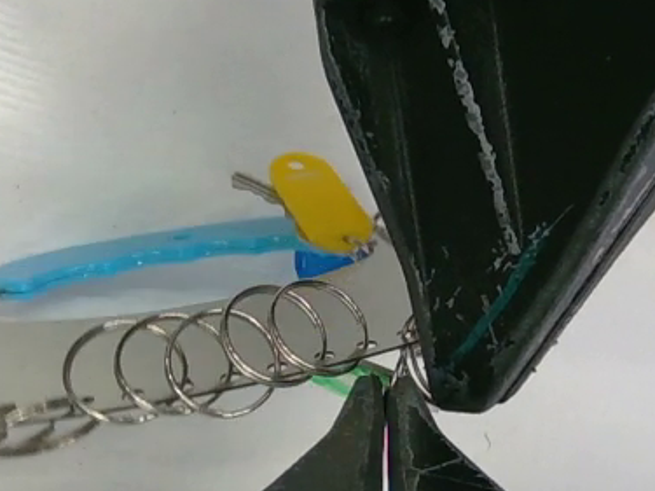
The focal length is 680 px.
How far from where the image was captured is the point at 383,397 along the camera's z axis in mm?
127

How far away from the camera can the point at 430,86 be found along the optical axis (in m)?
0.12

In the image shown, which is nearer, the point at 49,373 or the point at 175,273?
the point at 49,373

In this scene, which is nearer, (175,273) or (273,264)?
(175,273)

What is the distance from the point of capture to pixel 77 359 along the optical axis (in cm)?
24.1

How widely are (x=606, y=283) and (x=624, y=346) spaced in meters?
0.04

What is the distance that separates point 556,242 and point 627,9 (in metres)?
0.04

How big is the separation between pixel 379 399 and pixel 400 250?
0.03 m

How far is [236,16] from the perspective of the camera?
0.889 ft

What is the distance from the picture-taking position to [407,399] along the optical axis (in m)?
0.12

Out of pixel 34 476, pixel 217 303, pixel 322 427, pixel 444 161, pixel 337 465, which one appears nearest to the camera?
pixel 337 465

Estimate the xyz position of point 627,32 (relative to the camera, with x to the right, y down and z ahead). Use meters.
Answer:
(0.043, -0.030, 0.095)

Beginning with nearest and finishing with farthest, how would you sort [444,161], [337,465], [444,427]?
[337,465]
[444,161]
[444,427]

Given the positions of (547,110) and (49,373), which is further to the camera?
(49,373)

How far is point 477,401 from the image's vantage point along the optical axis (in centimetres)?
12.5

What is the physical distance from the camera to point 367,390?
12.8 cm

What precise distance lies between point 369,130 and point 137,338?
15.9 cm

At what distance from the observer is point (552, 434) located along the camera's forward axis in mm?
367

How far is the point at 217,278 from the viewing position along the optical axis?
0.27m

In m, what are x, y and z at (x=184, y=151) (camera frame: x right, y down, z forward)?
(-0.052, -0.034, 0.261)

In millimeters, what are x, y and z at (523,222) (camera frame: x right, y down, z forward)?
(33, -4, 112)

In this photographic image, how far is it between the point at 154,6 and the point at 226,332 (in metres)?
0.12

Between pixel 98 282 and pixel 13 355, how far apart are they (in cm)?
3.6
